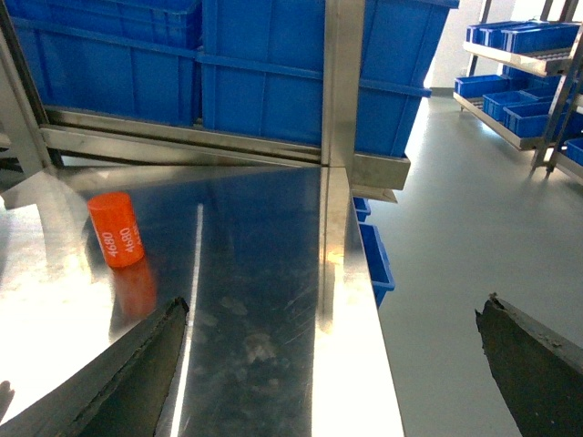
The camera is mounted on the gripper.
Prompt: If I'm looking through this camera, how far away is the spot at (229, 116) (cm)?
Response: Approximately 79.1 centimeters.

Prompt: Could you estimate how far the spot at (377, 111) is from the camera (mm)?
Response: Approximately 769 millimeters.

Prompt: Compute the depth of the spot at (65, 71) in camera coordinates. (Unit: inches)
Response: Approximately 31.6 inches.

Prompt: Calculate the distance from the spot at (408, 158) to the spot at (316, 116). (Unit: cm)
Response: Approximately 22.4 centimeters.

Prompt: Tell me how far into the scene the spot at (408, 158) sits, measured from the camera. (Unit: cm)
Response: Approximately 80.7 centimeters.

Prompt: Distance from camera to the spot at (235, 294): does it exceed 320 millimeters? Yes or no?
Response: Yes.

